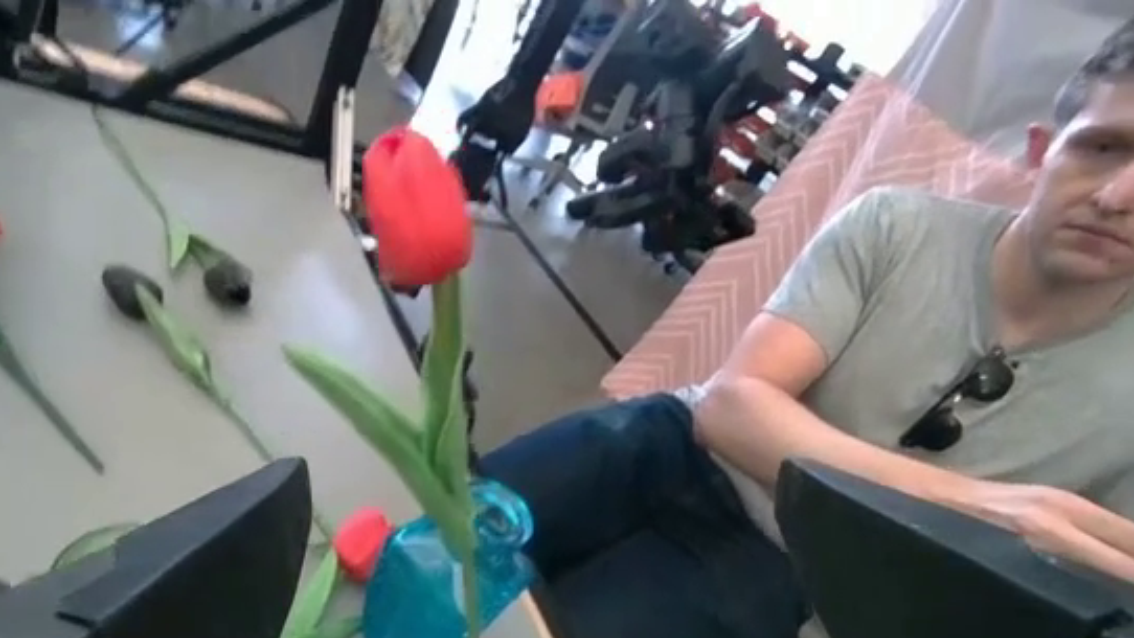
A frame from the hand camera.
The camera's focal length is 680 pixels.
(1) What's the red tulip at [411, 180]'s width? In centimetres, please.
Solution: About 3 centimeters
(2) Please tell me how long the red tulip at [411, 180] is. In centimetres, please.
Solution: About 5 centimeters
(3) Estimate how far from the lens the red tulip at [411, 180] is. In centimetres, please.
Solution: About 20 centimeters
